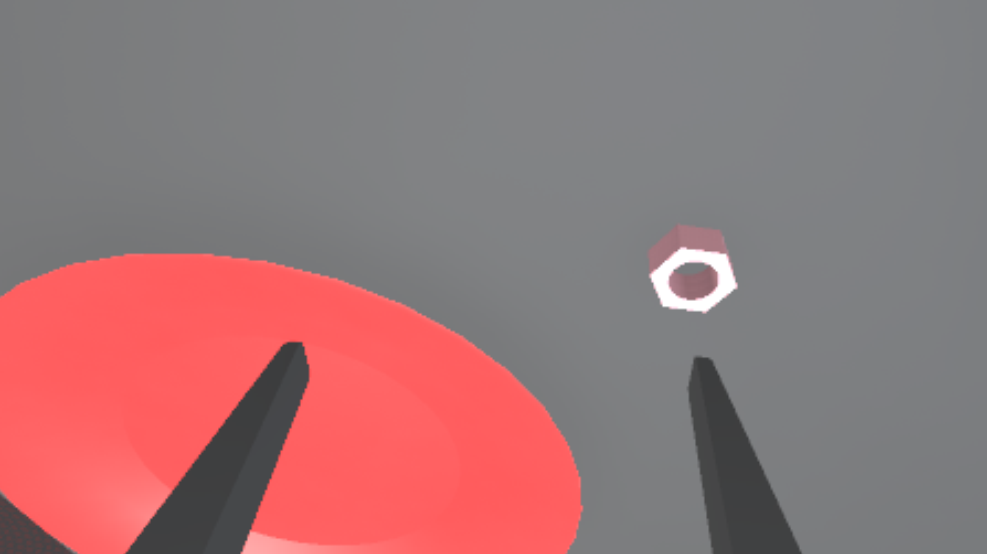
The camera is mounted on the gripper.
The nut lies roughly 0.14 m from the fingertips.
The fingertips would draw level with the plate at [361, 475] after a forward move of 0.11 m.
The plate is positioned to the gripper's left.
